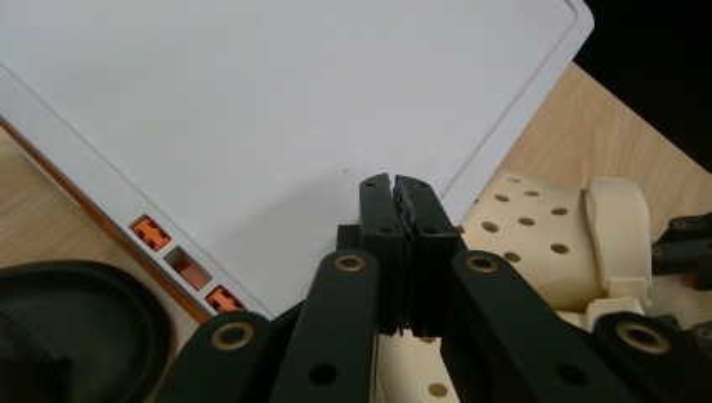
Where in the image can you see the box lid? 277,109
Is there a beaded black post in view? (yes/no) no
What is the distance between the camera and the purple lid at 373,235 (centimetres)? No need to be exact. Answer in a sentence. There isn't a purple lid in this view.
